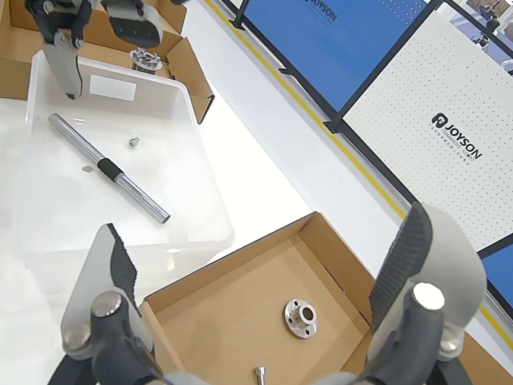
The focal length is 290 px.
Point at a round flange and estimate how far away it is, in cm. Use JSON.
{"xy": [301, 317], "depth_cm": 37.2}
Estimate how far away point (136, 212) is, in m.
0.362
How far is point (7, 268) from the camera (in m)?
0.257
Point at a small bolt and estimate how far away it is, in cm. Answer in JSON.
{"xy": [260, 375], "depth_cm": 31.3}
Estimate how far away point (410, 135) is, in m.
1.274
